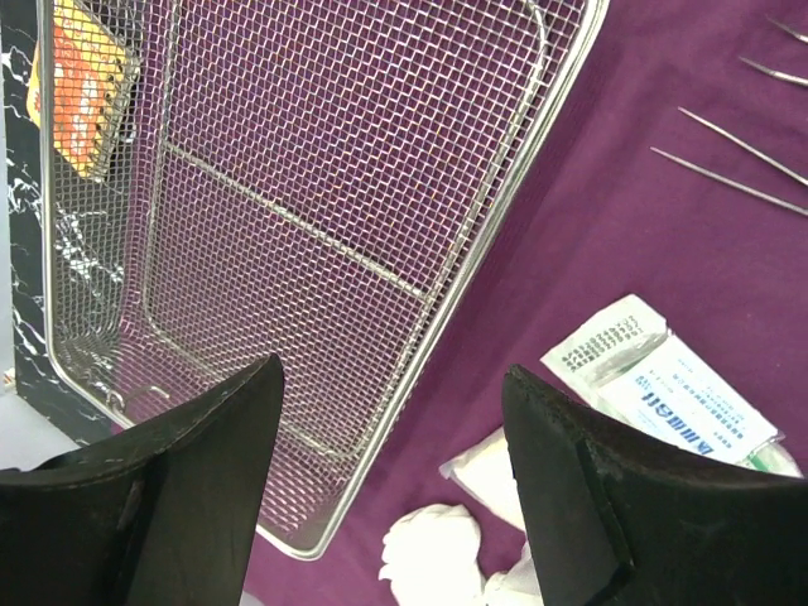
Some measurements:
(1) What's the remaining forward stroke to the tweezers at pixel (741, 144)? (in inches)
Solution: 3.6 in
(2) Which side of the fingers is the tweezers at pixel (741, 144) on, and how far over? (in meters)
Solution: 0.137 m right
